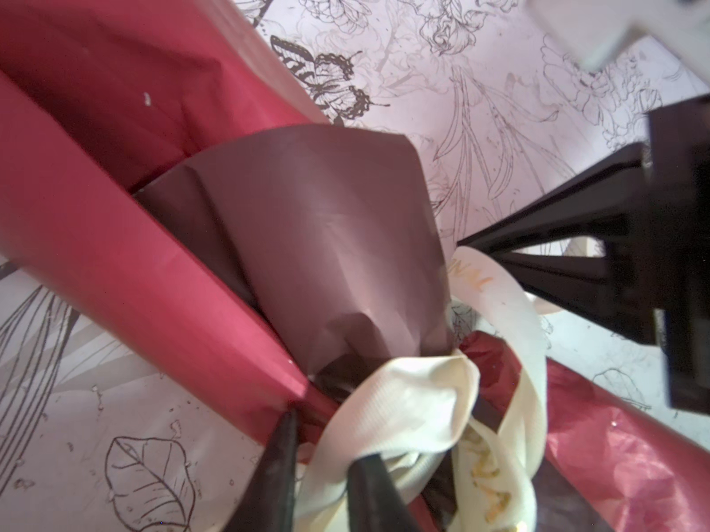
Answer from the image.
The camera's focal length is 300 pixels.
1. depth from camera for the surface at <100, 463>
Around 0.107 meters.
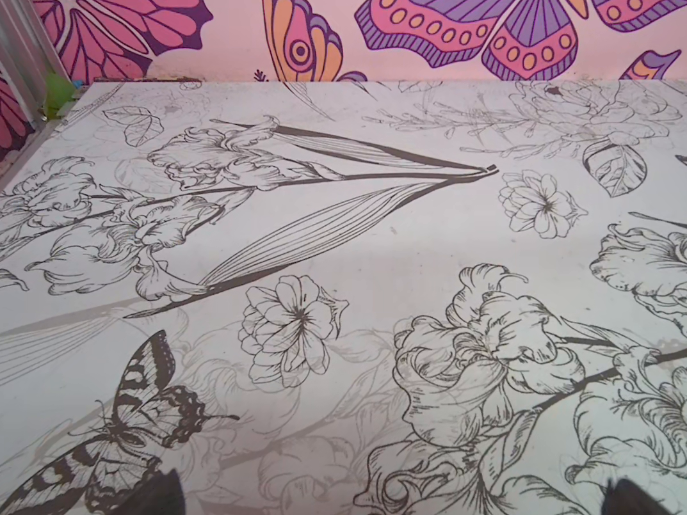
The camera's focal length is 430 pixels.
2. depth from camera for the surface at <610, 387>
Around 0.189 meters.
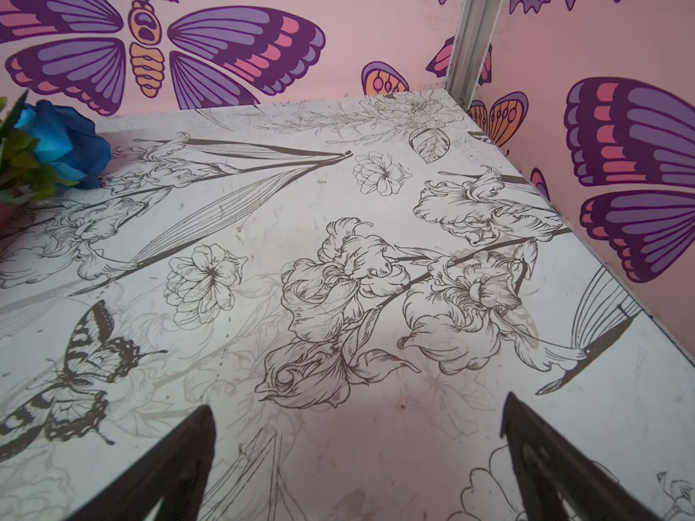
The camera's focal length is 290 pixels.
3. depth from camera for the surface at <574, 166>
Around 0.291 meters.
